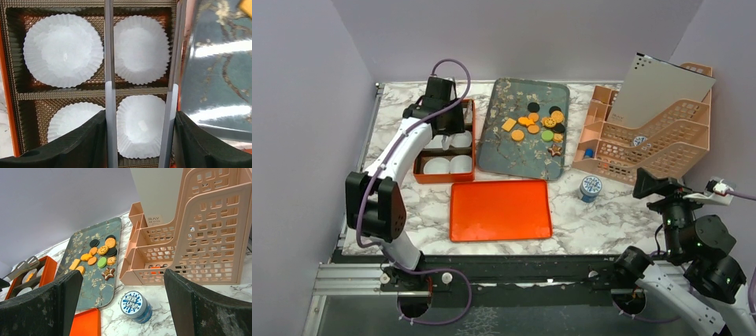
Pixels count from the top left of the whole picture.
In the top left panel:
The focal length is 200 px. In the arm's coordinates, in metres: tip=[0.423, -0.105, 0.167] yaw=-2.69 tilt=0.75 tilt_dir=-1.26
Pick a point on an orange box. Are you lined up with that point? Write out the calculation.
Orange box: pixel (7, 67)
Where the gripper would land, going straight down: (134, 94)
Offset right in the picture ~ -0.144 m
Offset up in the picture ~ 0.034 m
Picture right, in the arm's axes = (cos(yaw), sin(yaw)) = (cos(-2.69), sin(-2.69)) = (-0.900, -0.436)
Picture up, in the arm's axes = (-sin(yaw), cos(yaw)) = (0.436, -0.900)
Move = offset right * picture right + offset up * picture up = -0.144 * (-0.900, -0.436) + 0.034 * (0.436, -0.900) = (0.144, 0.032) m
Target = tip + move = (0.423, -0.105) + (0.144, 0.032) = (0.567, -0.073) m
Distance to move = sqrt(0.144**2 + 0.032**2) = 0.148 m
Lined up (within 0.02 m)? 0.148 >= 0.02, so no
